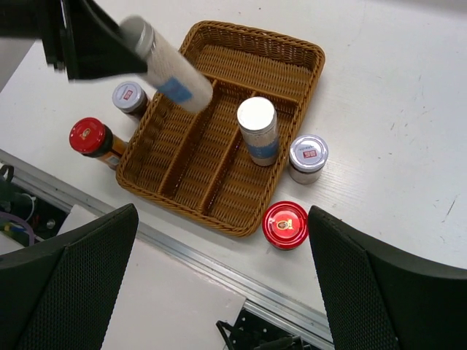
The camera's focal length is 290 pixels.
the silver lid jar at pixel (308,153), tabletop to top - 94 millimeters.
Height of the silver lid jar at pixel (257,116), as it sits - 159 millimeters.
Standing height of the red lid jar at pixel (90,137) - 134 millimeters.
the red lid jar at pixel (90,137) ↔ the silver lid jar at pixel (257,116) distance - 291 millimeters.
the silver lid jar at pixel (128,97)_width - 70 millimeters.
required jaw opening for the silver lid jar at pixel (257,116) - 54 millimeters.
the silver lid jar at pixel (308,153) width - 57 millimeters.
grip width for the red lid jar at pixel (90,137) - 63 millimeters.
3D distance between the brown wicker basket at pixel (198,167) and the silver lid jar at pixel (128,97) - 190 millimeters.
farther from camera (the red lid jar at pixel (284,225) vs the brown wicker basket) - The brown wicker basket.
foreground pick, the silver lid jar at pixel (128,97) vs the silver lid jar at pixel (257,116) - The silver lid jar at pixel (257,116).
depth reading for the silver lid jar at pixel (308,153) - 458 millimeters.
